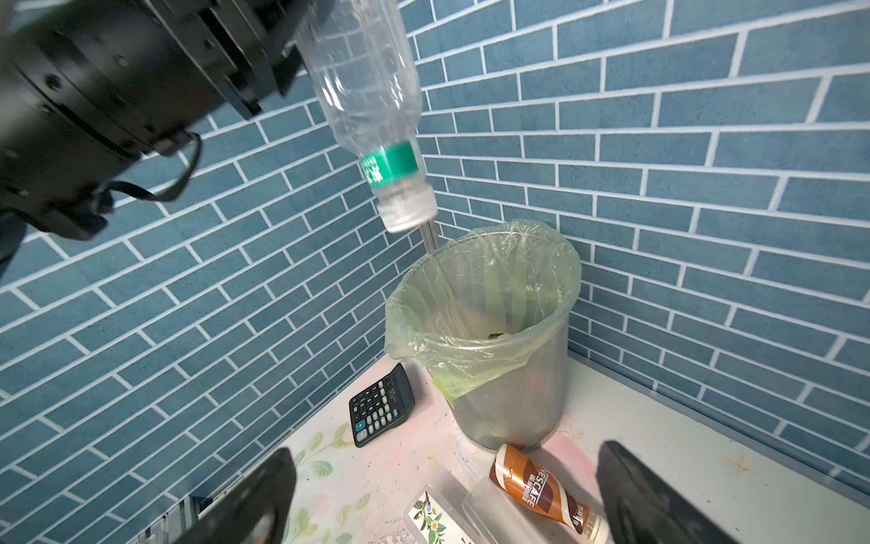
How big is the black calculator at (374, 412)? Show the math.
Real size ≈ 14.1 cm
Edges: (353, 428), (409, 386)
Apparent size = √((409 - 353)² + (428 - 386)²) = 70 px
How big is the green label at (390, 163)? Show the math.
Real size ≈ 3.4 cm
Edges: (364, 173), (414, 155)
Apparent size = √((414 - 364)² + (173 - 155)²) = 53 px
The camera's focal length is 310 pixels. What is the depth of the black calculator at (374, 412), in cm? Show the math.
Distance = focal length · real size / apparent size = 310 · 14.1 / 70 = 62.4 cm
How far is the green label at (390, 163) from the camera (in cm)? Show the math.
Distance = focal length · real size / apparent size = 310 · 3.4 / 53 = 19.9 cm
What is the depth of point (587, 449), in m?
0.513
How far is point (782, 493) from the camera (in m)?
0.413
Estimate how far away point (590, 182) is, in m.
0.459
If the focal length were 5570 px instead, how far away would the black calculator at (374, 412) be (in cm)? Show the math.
Distance = focal length · real size / apparent size = 5570 · 14.1 / 70 = 1122.0 cm
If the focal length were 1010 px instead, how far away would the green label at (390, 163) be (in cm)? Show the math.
Distance = focal length · real size / apparent size = 1010 · 3.4 / 53 = 64.8 cm
